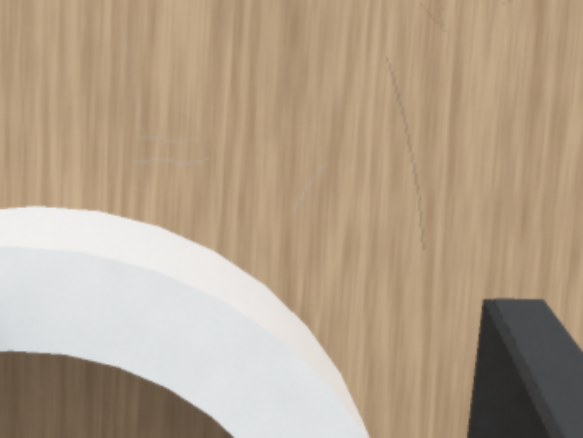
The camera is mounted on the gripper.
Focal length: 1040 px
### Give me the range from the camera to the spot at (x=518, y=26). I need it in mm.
The spot at (x=518, y=26) sits about 148mm away.

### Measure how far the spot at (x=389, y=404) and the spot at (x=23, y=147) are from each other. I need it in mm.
About 66mm.

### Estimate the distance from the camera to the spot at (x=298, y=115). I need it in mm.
Maybe 148mm.

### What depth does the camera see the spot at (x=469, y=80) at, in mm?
Around 149mm.

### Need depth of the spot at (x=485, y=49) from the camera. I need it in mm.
Roughly 148mm.

